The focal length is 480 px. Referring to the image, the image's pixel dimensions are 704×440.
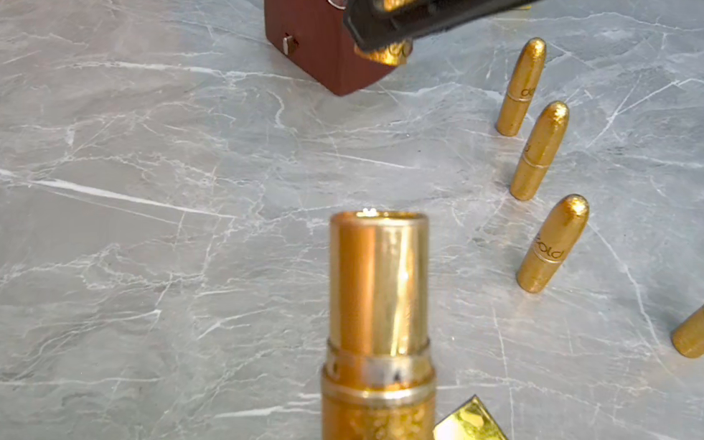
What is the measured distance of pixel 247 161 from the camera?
0.34 m

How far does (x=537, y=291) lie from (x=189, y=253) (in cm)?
21.1

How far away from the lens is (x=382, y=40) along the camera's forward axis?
0.16m

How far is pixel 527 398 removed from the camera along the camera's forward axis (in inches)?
10.03

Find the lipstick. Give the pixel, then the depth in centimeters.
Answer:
(379,305), 7.3 centimeters

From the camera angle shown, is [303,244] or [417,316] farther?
[303,244]

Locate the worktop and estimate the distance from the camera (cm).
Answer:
[6, 230], 30.3 cm

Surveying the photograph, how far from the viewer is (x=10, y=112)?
36.0 centimetres

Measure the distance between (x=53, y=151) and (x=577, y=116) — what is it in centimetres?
39.0

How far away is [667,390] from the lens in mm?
259

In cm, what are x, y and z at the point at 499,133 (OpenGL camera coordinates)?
(11.4, 6.3, -36.7)

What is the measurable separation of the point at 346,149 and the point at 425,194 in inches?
2.62

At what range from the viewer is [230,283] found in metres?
0.29

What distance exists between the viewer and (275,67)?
0.40 metres

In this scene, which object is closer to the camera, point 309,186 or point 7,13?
point 309,186

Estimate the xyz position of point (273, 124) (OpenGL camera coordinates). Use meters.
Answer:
(-0.058, 0.067, -0.362)

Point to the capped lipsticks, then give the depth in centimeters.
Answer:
(552, 245), 25.5 centimeters

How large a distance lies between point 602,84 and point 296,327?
33.0 centimetres

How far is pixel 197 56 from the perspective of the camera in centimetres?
40.4

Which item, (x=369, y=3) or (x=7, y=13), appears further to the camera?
(x=7, y=13)
